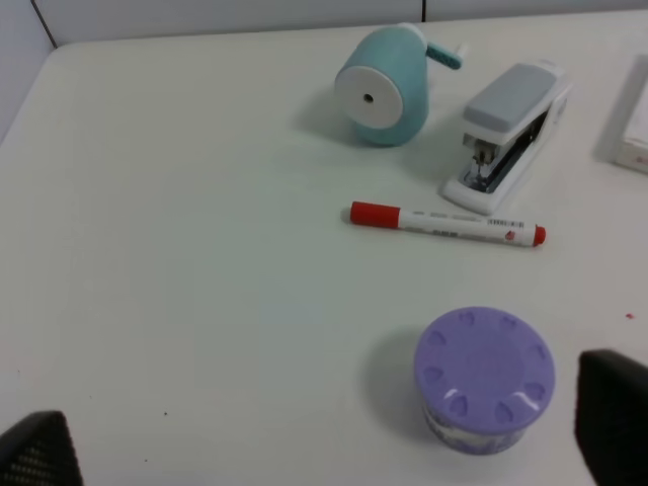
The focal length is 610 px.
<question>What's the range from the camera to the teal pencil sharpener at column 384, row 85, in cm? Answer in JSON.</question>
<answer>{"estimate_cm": 47.8}</answer>
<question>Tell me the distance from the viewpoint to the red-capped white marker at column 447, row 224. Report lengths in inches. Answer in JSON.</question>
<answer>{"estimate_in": 18.4}</answer>
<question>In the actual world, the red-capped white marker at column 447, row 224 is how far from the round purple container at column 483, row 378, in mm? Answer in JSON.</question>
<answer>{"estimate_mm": 155}</answer>
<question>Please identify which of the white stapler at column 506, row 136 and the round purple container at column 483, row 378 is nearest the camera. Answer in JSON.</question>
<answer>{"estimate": "round purple container"}</answer>
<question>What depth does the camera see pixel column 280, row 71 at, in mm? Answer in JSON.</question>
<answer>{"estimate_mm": 634}</answer>
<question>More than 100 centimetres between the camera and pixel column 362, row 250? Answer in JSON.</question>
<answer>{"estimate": false}</answer>
